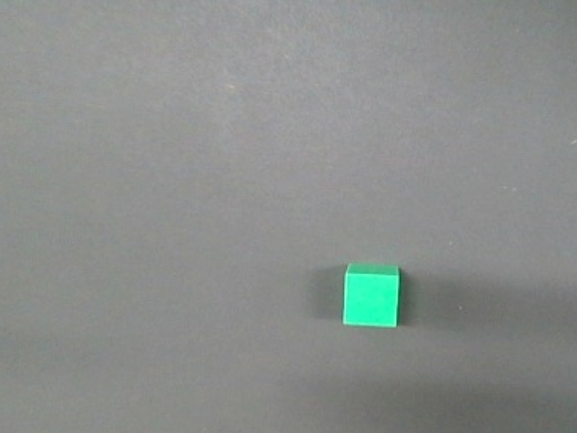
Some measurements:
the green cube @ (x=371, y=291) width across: 3.5 cm
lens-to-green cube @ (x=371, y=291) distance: 39.2 cm
